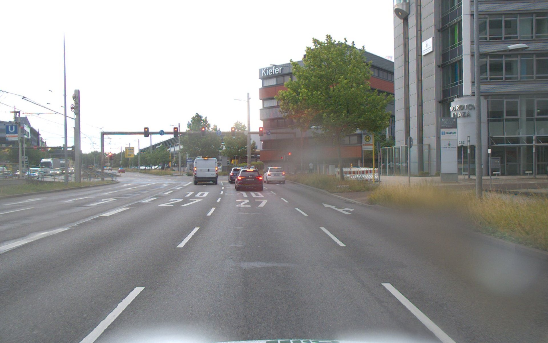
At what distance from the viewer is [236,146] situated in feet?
250

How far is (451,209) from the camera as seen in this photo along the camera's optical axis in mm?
13243

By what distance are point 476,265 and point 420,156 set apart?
43161mm

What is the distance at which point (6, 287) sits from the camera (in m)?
5.95

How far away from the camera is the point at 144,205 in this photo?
1845 centimetres

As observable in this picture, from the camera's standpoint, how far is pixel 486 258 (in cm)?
803

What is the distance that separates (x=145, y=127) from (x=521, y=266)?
4893 cm

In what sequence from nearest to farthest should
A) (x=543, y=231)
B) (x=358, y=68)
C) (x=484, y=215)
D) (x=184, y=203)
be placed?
(x=543, y=231), (x=484, y=215), (x=184, y=203), (x=358, y=68)

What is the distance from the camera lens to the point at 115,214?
49.2ft

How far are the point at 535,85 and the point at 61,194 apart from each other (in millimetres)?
39377

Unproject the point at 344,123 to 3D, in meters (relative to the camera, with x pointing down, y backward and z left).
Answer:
(-2.76, -29.75, -4.23)

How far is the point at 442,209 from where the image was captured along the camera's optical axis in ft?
46.1

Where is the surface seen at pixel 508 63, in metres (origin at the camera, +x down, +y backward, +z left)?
(-9.91, -45.65, -22.79)

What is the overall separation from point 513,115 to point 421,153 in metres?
9.98

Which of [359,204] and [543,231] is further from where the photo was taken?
[359,204]

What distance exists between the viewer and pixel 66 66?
3226 centimetres

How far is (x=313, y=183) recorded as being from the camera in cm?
3527

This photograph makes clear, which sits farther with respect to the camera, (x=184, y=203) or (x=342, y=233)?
(x=184, y=203)

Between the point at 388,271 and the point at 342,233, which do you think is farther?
the point at 342,233

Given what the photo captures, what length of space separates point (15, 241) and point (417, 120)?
44.7 meters

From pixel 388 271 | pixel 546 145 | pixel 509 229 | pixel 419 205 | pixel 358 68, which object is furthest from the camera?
pixel 546 145

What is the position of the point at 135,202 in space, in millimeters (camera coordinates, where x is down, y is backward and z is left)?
(1398, -20081, 6250)

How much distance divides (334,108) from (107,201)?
51.3 feet
